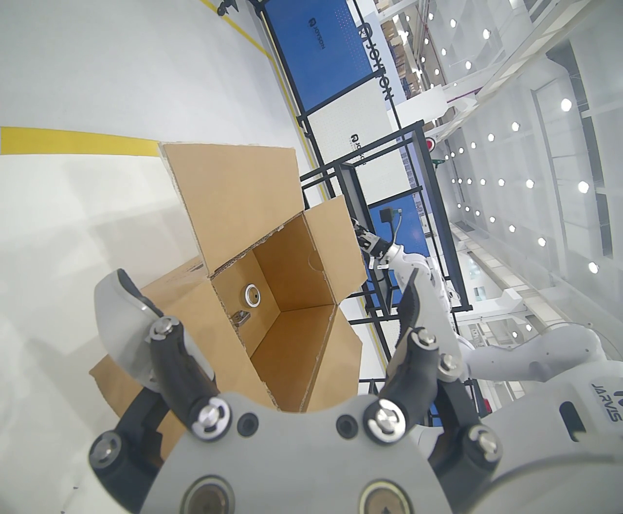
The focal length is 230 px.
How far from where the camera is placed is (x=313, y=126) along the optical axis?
3051mm

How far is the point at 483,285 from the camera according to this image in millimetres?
5156

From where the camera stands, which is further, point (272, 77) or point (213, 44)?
point (272, 77)

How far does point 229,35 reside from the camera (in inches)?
81.60

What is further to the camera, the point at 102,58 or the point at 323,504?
the point at 102,58

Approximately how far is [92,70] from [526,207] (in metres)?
6.24

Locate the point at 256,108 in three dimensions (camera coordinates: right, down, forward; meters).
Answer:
(-0.397, -1.452, 2.178)

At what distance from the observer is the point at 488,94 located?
3.80 meters

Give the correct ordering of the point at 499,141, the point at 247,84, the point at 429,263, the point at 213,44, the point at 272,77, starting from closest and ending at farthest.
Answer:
the point at 429,263
the point at 213,44
the point at 247,84
the point at 272,77
the point at 499,141

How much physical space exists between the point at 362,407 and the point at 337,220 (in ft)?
1.51

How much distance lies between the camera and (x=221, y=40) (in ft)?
6.29

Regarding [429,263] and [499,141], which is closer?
[429,263]

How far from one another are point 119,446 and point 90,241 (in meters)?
0.31

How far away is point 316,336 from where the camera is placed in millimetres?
437

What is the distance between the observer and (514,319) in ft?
14.18

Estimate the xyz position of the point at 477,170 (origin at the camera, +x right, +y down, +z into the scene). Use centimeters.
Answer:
(406.6, -205.3, 508.6)

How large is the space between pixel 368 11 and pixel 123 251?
3.90 meters

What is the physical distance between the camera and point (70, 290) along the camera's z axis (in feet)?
0.82

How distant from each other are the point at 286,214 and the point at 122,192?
24.2cm

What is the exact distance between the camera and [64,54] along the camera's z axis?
84.0cm

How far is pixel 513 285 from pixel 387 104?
441.4cm

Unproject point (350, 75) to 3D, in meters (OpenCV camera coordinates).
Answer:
(0.623, -2.190, 2.660)

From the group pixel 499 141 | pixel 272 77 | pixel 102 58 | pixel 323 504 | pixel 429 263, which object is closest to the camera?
pixel 323 504
